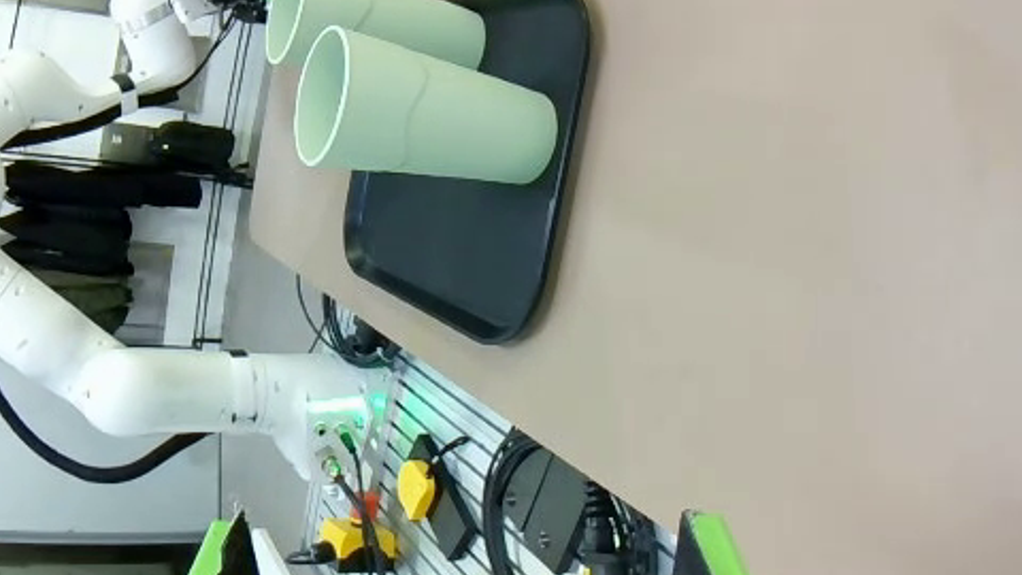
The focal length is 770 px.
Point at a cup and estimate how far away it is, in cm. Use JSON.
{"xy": [384, 105], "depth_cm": 43.2}
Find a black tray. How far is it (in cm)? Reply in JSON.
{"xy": [458, 248], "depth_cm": 61.2}
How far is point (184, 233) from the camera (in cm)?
421.4
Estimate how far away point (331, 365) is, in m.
1.040
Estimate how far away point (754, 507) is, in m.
0.356
